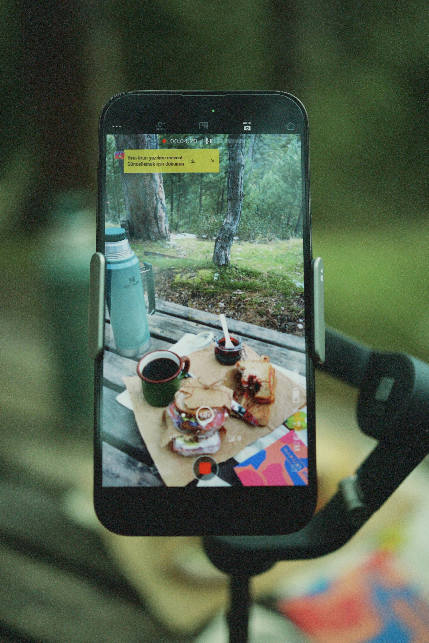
Depth to the smartphone at pixel (202, 313), please.
5.5in
how far away is the point at (341, 446) from the camera in this shot
7.2in
How far are the point at (37, 112) and the smartphone at pixel (202, 313) from each other?
5.0in
Determine whether the point at (420, 111) is located at a distance greater than 4in from the camera. Write 1 for yes and 0 for no.
1
Length of the straight line joining the point at (341, 446) and the point at (294, 334)?
2.9in
